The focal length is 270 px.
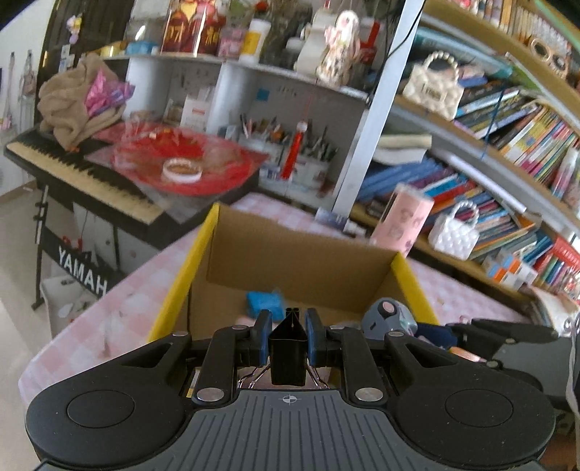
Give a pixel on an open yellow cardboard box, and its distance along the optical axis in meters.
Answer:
[189, 261], 0.203 meters

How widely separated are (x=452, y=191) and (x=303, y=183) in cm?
41.0

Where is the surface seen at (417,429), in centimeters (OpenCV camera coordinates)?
(2.7, 3.9, 4.4)

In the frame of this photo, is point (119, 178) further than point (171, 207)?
Yes

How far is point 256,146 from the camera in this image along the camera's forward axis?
71.7 cm

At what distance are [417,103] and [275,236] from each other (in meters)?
0.432

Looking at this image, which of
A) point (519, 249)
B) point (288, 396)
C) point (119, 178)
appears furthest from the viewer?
point (519, 249)

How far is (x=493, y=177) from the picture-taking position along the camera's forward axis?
0.593 metres

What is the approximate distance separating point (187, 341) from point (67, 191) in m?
0.599

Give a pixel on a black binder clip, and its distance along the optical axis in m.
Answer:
[288,356], 0.108 m

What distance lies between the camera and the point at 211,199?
458 mm

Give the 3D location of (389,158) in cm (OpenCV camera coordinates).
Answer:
(22.5, -21.1, 56.7)

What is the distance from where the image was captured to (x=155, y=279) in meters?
0.324

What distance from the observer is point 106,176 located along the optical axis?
1.498 feet

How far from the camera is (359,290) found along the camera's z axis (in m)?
0.355

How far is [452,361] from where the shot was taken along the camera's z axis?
0.069 meters

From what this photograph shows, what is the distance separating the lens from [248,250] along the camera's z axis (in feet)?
1.052

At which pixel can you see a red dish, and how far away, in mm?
(220, 179), 512 mm

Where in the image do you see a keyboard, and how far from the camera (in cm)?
(83, 178), 45.4 cm

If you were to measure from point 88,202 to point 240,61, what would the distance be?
50.1 cm

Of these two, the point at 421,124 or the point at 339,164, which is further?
the point at 339,164
